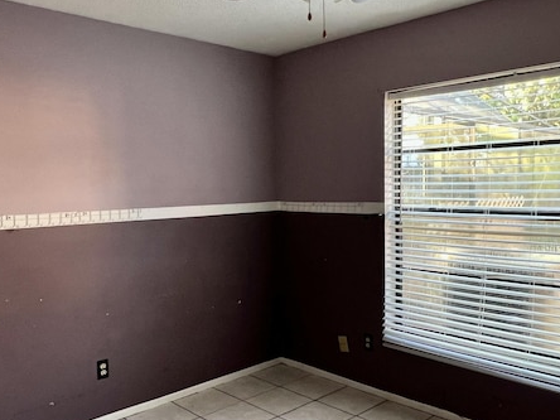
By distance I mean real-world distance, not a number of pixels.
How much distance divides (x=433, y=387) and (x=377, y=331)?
1.61 feet

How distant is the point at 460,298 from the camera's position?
2.95 metres

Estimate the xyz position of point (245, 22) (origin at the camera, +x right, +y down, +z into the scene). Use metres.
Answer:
(-0.21, -1.14, 3.08)

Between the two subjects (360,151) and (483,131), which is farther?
(360,151)

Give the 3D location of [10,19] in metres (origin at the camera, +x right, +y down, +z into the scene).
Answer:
(-1.41, -1.00, 2.67)

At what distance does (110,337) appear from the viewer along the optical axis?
3063mm

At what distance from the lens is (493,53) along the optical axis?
2726 millimetres

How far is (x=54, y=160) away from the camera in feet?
9.33

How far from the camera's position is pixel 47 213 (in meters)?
2.81

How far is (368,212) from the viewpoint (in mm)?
3350

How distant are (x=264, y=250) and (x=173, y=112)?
1237 mm

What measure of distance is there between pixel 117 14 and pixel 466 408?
3040 mm

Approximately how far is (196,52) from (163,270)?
1.49 m

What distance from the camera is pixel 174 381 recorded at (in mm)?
3376

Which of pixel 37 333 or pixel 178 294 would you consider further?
pixel 178 294

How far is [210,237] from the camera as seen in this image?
3.54 meters

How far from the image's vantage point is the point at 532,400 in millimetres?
2647

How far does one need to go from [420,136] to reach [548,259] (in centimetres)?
101

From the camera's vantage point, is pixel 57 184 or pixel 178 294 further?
pixel 178 294

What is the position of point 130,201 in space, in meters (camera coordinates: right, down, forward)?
(-0.93, -0.05, 3.15)

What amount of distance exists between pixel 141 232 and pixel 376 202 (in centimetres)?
152
